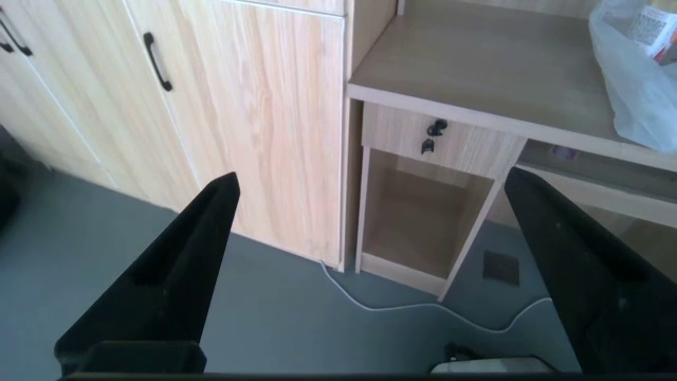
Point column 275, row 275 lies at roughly 1.035 m from the camera.
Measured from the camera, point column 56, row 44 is 0.724 m away.
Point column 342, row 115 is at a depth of 0.609 m.
